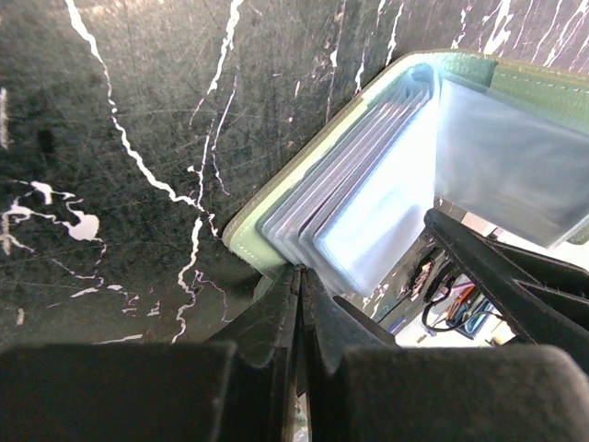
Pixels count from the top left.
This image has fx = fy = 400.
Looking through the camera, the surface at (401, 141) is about 12.0 cm away.
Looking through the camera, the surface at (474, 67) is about 11.7 cm away.
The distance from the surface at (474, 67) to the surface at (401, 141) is 3.1 cm.
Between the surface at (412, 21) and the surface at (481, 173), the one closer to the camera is the surface at (412, 21).
